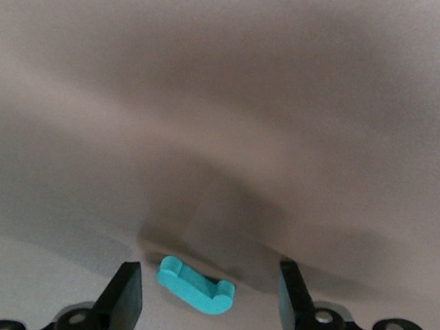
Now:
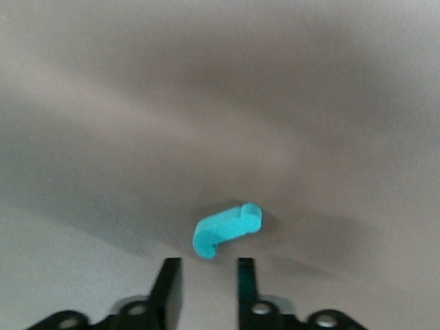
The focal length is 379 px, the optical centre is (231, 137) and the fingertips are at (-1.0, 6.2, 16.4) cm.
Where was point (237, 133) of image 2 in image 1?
[221, 134]
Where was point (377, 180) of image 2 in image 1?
[376, 184]
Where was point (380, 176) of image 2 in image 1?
[379, 180]
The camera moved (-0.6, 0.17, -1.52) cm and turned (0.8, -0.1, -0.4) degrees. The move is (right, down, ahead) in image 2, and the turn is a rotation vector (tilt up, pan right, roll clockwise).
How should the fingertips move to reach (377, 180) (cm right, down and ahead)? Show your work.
Same point in image 1: (376, 184)
Lens distortion: small
Corrected for the turn = (376, 184) rotated by (-0.8, 0.1, 0.4) degrees = (377, 190)
Parallax in y = 190 − 180 = 10 px
Pixels from centre = 190 − 137 = 53 px
Depth = (focal length × move down − pixels from centre × move ahead) / parallax = (379 × 0.17 − 53 × (-1.52)) / 10 = (64.43 − (-80.56)) / 10 = 144.99 / 10 = 14.5 cm
Right of the camera = (x − centre x) × depth / focal length = (377 − 231) × 14.5 / 379 = 5.6 cm
Down from the camera = (y − centre y) × depth / focal length = (180 − 137) × 14.5 / 379 = 1.6 cm
Offset = (right, down, depth) − fingertips = (5.6, 1.6, 14.5) − (-1.0, 6.2, 16.4) = (6.6, -4.6, -1.9) cm
Would the fingertips close on that exact spot? no
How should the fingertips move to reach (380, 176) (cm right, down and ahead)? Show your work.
Same point in image 1: (379, 180)
Lens distortion: small
Corrected for the turn = (379, 180) rotated by (-0.8, 0.1, 0.4) degrees = (380, 186)
Parallax in y = 186 − 176 = 10 px
Pixels from centre = 186 − 137 = 49 px
Depth = (focal length × move down − pixels from centre × move ahead) / parallax = (379 × 0.17 − 49 × (-1.52)) / 10 = (64.43 − (-74.48)) / 10 = 138.91 / 10 = 13.9 cm
Right of the camera = (x − centre x) × depth / focal length = (380 − 231) × 13.9 / 379 = 5.5 cm
Down from the camera = (y − centre y) × depth / focal length = (176 − 137) × 13.9 / 379 = 1.4 cm
Offset = (right, down, depth) − fingertips = (5.5, 1.4, 13.9) − (-1.0, 6.2, 16.4) = (6.5, -4.8, -2.5) cm
Would the fingertips close on that exact spot? no
